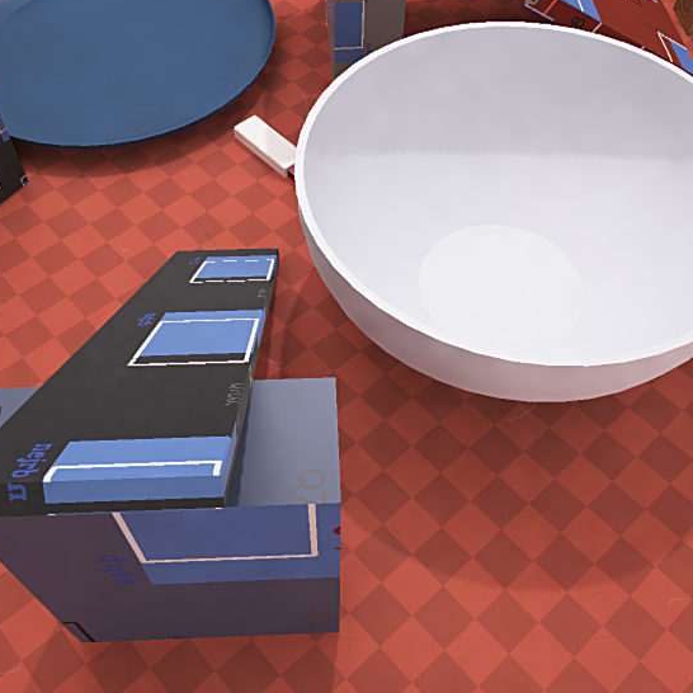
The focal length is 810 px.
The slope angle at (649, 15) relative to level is 30°.
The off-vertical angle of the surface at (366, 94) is 8°.
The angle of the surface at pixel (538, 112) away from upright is 30°.
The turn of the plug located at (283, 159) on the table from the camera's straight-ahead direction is 44°.
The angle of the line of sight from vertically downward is 34°.
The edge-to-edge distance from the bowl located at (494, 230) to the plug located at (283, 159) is 41 mm.
